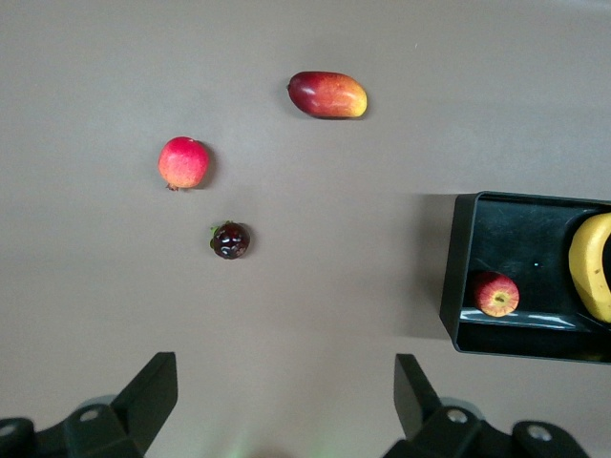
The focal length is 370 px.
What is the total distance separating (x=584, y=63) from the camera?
1.881 feet

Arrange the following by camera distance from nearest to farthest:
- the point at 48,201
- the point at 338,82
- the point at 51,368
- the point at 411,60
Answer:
the point at 338,82, the point at 411,60, the point at 48,201, the point at 51,368

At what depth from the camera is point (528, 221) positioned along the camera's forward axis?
61.5 cm

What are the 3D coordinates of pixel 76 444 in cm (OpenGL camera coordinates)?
(-5.8, -5.2, -9.1)

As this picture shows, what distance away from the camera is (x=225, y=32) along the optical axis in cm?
58.1

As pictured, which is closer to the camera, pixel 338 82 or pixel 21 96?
pixel 338 82

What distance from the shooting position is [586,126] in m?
0.589

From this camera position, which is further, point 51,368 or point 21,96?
point 51,368

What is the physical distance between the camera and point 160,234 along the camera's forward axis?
2.107ft

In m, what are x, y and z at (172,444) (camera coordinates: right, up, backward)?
(-0.263, -0.409, -0.709)

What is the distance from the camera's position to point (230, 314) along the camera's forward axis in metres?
0.663

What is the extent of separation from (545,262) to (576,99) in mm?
267

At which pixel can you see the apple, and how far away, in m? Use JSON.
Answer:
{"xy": [496, 294], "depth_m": 0.568}

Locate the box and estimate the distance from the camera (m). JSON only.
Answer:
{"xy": [456, 277], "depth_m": 0.566}

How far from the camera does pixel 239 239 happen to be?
1.938 feet

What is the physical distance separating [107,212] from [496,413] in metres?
0.786

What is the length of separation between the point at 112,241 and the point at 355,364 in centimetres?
48.5

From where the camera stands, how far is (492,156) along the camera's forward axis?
0.602 meters
